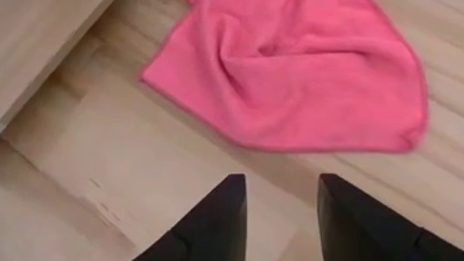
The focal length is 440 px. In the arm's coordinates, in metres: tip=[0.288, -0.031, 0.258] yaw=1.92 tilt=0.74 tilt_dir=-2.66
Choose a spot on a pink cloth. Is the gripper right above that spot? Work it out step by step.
Pink cloth: at (284, 62)
Spot straight below the gripper: (302, 259)
Error right in the image ~ -0.008 m
Error up in the image ~ 0.169 m
Image right, in the arm's axes = (cos(yaw), sin(yaw)) = (cos(1.92), sin(1.92)) = (-0.342, 0.940)
Image up, in the arm's axes = (-sin(yaw), cos(yaw)) = (-0.940, -0.342)
Move = error right * image right + error up * image up = -0.008 * (-0.342, 0.940) + 0.169 * (-0.940, -0.342) = (-0.156, -0.065) m
New position = tip + move = (0.288, -0.031) + (-0.156, -0.065) = (0.132, -0.096) m
Length of the move = sqrt((-0.156)**2 + (-0.065)**2) = 0.169 m
Lined up (within 0.02 m)? 0.169 >= 0.02, so no
